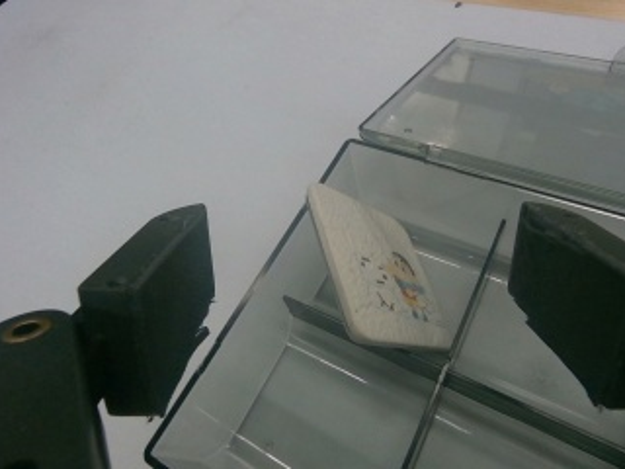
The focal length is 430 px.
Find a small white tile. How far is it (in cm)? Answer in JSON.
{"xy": [377, 266], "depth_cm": 13.9}
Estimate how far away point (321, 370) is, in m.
0.159
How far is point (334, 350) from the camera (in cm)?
16.1
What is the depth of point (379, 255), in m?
0.144
